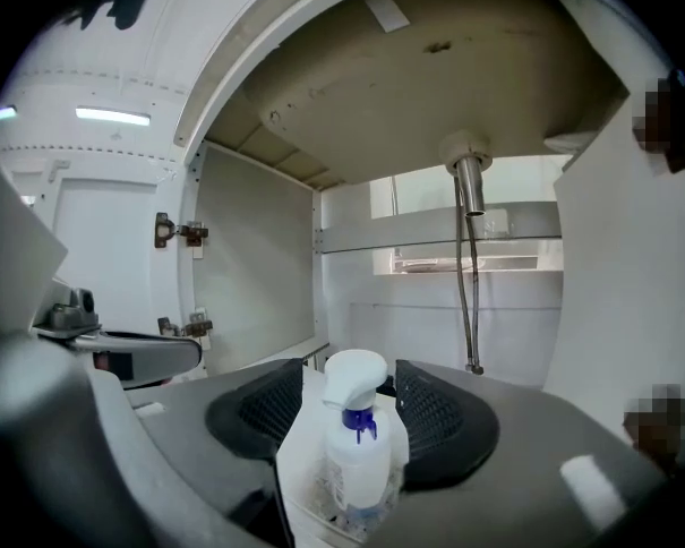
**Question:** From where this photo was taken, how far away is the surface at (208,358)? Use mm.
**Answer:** 285 mm from the camera.

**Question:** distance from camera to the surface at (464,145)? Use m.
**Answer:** Close to 0.172 m.

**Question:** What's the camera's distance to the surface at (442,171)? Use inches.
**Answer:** It's roughly 20.6 in from the lens.

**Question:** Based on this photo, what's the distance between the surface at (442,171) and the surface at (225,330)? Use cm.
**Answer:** Around 82.5 cm, point to point.

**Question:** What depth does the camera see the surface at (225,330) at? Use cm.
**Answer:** Maybe 32.5 cm.

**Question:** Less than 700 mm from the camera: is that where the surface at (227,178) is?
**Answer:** Yes.

